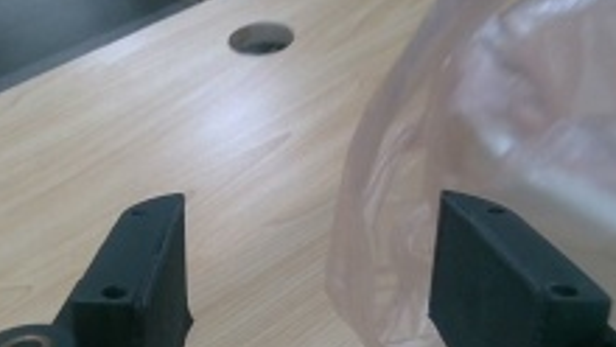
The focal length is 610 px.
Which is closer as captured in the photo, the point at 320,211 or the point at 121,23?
the point at 320,211

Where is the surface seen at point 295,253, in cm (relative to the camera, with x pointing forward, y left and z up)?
(30.2, 0.7, -4.0)

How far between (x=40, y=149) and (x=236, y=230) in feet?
0.499

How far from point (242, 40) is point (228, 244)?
20.8 cm

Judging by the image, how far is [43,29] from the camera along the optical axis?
175.4 cm

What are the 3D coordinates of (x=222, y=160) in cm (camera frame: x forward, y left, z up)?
(35.8, 5.1, 0.7)

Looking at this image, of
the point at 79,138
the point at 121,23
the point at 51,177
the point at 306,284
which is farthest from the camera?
the point at 121,23

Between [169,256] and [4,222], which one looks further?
[4,222]

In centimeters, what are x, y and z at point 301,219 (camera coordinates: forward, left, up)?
(31.9, 0.4, -2.5)

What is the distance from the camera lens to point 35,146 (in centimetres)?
37.6

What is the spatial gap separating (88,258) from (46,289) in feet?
0.085

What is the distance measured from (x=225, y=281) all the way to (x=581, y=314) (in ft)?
0.760

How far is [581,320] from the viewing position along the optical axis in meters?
0.073

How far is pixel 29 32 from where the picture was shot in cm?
174.8

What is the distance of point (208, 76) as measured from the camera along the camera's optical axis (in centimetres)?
42.8

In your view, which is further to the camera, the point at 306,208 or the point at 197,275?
the point at 306,208

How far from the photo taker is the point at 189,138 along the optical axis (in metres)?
0.376

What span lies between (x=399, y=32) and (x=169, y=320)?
15.94 inches

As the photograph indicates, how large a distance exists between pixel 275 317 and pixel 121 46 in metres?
0.284

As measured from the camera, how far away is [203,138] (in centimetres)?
37.5

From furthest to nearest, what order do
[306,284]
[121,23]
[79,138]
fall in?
[121,23] > [79,138] > [306,284]

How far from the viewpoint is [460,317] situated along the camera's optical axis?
0.093m

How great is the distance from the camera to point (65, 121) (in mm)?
395
